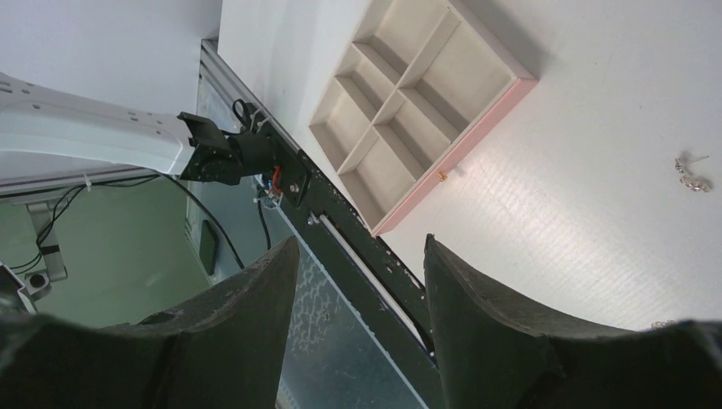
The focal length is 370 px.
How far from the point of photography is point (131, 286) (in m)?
1.497

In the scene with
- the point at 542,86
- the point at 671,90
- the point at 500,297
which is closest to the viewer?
the point at 500,297

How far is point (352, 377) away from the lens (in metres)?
0.541

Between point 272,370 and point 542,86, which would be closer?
point 272,370

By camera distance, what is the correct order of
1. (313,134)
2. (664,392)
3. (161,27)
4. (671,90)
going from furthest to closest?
(161,27)
(313,134)
(671,90)
(664,392)

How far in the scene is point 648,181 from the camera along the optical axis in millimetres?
237

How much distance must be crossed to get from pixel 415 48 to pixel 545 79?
0.126m

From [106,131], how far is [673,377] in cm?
46.4

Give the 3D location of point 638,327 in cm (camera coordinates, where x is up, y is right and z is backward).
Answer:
(-8.8, 19.5, -25.8)

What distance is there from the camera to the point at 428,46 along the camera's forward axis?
314 mm

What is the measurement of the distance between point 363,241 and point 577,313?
25.0 centimetres

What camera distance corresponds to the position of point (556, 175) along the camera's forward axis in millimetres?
279

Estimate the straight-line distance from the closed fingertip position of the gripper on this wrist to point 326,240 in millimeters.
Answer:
377

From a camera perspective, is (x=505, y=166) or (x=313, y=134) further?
(x=313, y=134)

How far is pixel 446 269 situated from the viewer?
11.1 centimetres

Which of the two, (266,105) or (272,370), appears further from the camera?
(266,105)

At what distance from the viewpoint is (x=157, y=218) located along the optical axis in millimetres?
1603

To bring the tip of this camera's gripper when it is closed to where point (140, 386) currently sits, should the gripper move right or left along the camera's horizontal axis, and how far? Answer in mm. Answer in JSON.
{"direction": "left", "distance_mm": 29}

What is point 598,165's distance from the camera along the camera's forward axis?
25.8 centimetres

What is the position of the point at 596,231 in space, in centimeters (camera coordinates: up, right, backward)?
(-2.0, 17.0, -26.6)

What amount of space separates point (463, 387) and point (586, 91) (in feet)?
0.795

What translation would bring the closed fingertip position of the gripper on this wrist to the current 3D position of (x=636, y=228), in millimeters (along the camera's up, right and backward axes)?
(0, 187, -98)

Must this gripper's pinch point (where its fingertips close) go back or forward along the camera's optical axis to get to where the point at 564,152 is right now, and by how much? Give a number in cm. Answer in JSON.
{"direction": "forward", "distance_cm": 12.3}

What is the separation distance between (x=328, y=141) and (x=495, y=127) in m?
0.215

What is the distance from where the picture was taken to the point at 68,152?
368 mm

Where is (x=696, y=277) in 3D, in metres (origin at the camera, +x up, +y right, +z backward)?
(-0.046, 0.210, -0.230)

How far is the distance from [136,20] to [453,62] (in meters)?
0.586
